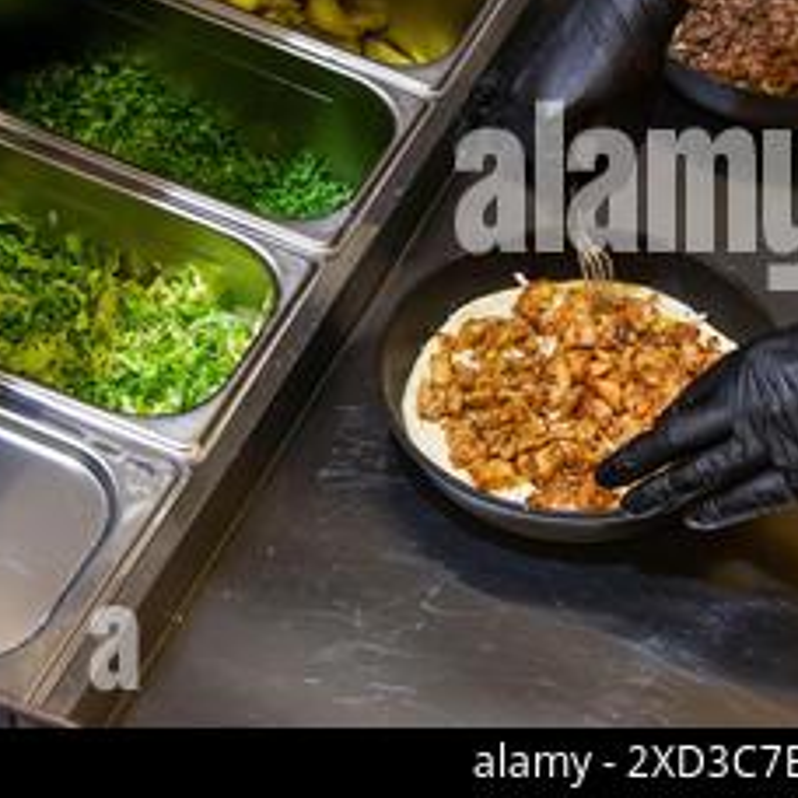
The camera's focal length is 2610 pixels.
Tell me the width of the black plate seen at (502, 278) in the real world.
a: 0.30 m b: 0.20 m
b

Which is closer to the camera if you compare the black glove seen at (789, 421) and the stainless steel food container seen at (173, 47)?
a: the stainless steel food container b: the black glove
b

